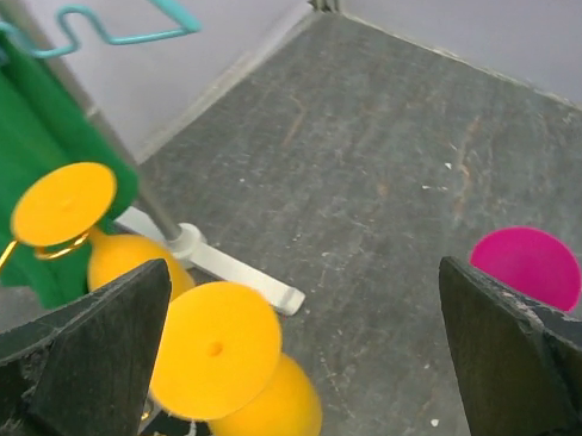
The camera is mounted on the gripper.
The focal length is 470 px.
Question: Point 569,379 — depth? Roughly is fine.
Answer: Approximately 3 in.

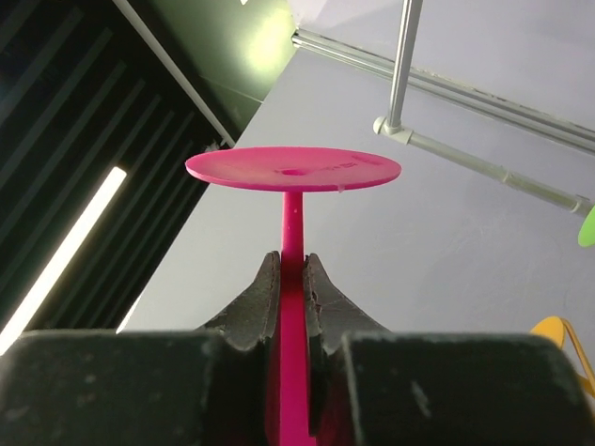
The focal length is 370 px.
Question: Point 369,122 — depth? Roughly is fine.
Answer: Approximately 34 in.

